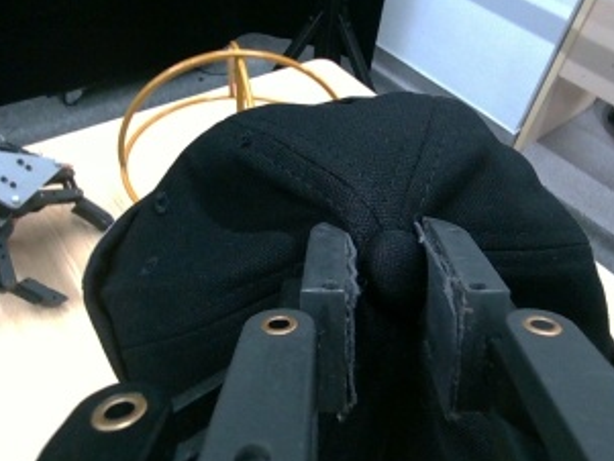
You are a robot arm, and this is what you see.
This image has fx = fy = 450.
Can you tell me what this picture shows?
A robot gripper with dark fingers is pinching a black cap over a light wooden table, with a yellow-orange wire-like hoop behind it and part of another robotic gripper at the left.

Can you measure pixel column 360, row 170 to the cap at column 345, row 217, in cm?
1.5

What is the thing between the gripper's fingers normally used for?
It is normally worn on the head, often to keep the sun off.

